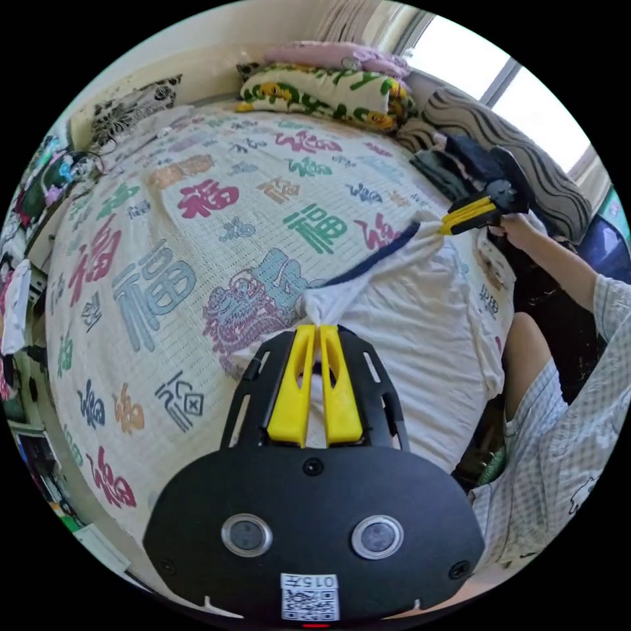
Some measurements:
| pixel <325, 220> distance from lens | 27.0 cm |
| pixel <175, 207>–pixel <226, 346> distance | 26.8 cm |
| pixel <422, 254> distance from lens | 28.2 cm |
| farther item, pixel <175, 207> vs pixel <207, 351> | Pixel <175, 207> |
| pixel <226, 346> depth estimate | 19.0 cm |
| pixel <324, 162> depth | 33.2 cm |
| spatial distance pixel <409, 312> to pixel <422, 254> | 12.1 cm |
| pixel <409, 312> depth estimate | 25.1 cm |
